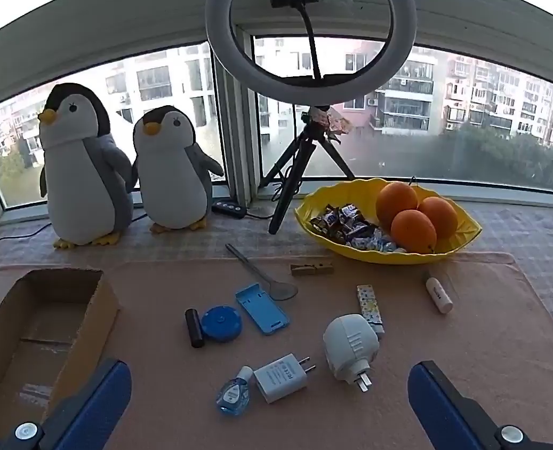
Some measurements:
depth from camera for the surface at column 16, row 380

It's roughly 0.30 metres from the lens.

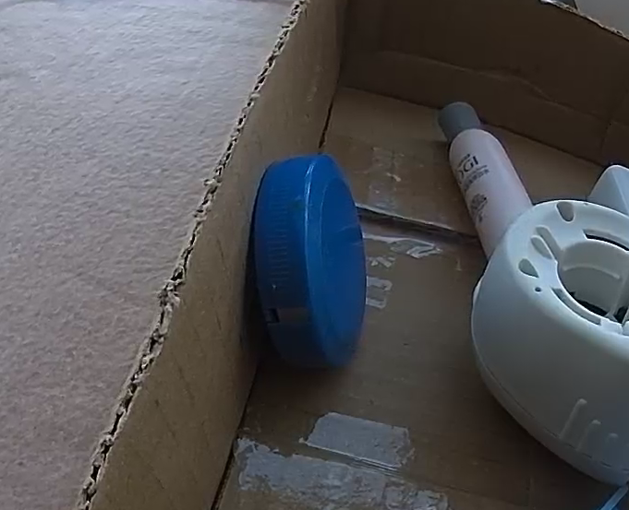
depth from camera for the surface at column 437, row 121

It's roughly 0.23 metres from the lens.

